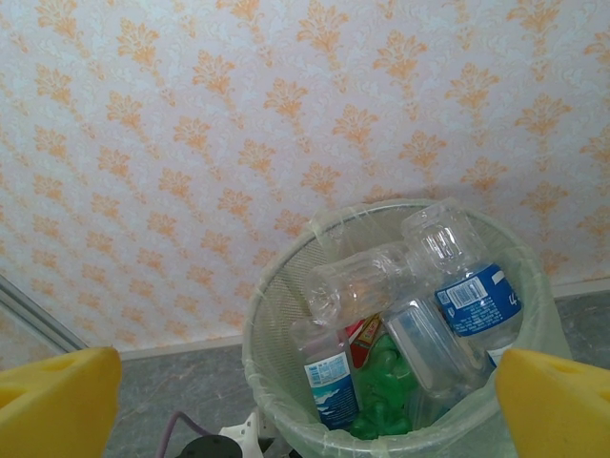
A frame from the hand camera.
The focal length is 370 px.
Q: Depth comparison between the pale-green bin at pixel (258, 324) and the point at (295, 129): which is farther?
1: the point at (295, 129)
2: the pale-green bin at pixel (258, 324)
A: 1
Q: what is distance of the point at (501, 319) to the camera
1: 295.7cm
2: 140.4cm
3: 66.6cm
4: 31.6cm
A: 4
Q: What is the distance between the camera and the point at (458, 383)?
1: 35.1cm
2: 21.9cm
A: 1
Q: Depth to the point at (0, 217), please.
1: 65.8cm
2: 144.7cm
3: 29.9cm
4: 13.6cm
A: 1
